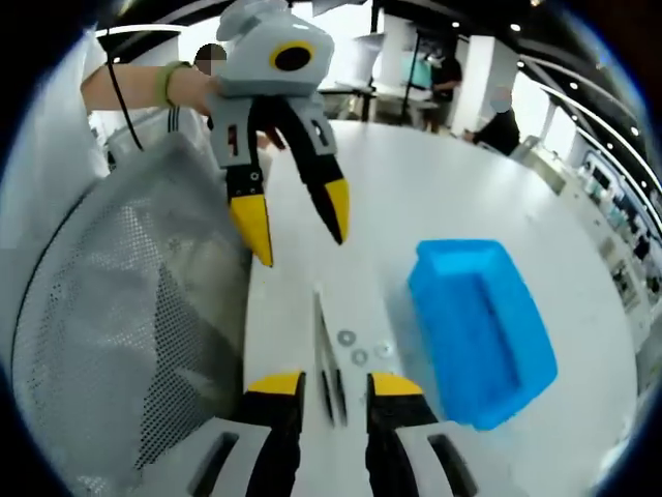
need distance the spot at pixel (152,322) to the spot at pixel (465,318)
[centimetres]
29.2cm
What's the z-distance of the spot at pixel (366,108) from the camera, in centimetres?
73.1cm
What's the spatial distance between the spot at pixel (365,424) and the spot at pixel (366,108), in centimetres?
98.1cm
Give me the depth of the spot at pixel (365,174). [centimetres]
35.8cm
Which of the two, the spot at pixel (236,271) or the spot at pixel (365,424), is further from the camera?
the spot at pixel (236,271)
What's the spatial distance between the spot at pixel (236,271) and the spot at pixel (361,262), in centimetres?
13.7cm
